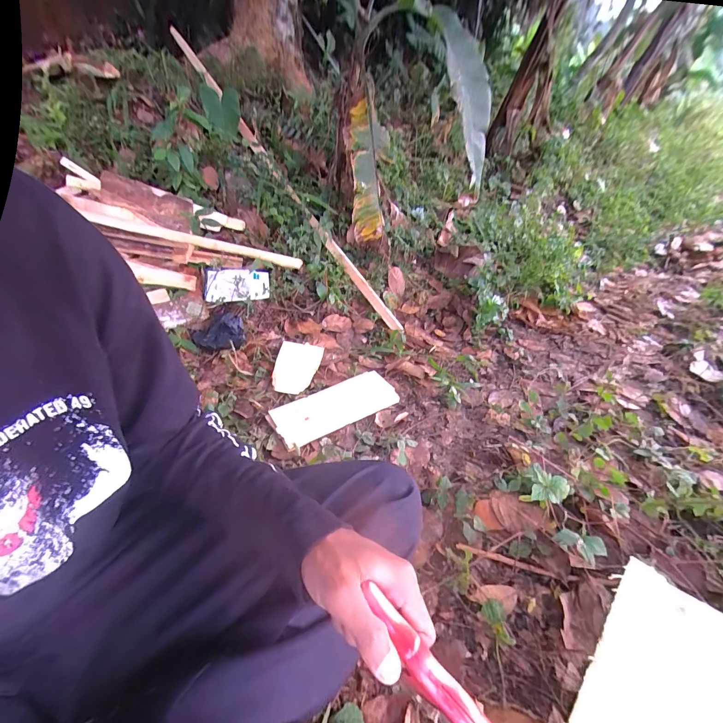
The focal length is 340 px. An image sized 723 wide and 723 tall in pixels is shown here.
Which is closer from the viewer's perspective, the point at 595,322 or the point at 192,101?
the point at 595,322

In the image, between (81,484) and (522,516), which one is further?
(522,516)

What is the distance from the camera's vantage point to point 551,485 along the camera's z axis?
479 mm

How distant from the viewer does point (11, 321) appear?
0.193 metres

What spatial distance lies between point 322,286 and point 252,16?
67.43 inches

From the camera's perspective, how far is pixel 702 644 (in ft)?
1.261

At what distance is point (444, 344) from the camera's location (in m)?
1.106

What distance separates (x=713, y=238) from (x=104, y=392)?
9.368 feet

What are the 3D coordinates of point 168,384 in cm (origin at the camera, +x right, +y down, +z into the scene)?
(-17.5, 2.1, 30.7)

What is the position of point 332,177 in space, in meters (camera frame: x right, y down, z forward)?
(-0.115, -0.723, 1.329)

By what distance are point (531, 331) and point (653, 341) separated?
1.231 feet

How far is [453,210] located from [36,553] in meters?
1.769

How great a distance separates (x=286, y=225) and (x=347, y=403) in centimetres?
68.6

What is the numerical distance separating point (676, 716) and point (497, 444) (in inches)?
17.95

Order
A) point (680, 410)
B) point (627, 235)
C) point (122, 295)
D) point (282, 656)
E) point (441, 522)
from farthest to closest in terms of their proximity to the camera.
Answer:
point (627, 235) → point (680, 410) → point (441, 522) → point (282, 656) → point (122, 295)

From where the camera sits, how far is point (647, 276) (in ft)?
5.207

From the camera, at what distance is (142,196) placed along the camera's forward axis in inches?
39.65

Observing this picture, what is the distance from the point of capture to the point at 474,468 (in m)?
0.709

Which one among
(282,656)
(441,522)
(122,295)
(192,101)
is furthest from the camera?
(192,101)

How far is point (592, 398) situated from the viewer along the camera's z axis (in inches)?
34.42

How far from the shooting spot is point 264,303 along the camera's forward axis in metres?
1.104

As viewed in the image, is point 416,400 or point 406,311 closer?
point 416,400

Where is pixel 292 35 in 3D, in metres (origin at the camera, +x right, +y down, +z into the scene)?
(-0.379, -1.781, 1.847)
